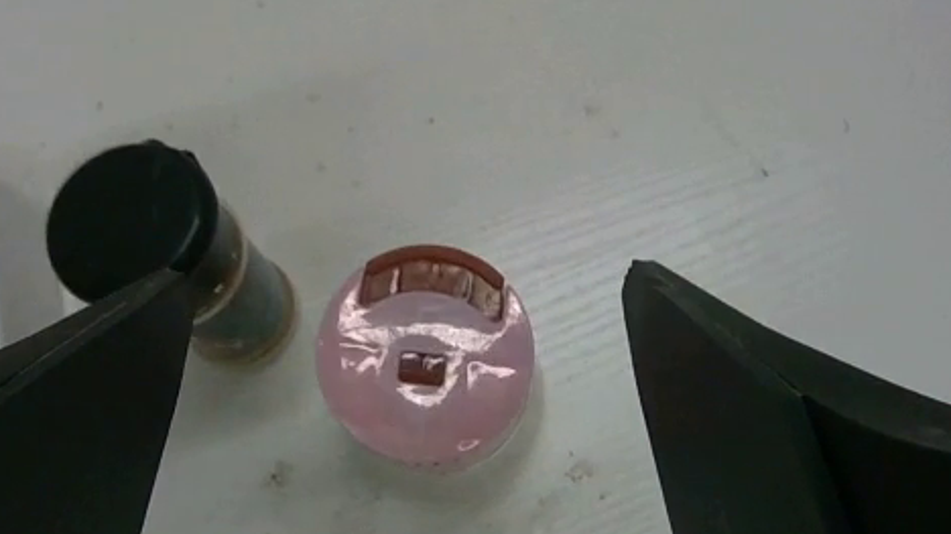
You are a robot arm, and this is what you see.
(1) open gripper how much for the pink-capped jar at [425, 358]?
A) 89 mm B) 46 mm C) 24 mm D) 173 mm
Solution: B)
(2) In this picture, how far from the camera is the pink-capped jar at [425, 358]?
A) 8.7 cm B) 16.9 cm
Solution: B)
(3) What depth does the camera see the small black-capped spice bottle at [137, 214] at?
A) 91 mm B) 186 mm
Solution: B)
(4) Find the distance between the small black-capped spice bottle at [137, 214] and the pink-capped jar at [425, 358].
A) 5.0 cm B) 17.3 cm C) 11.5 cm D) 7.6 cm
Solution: D)
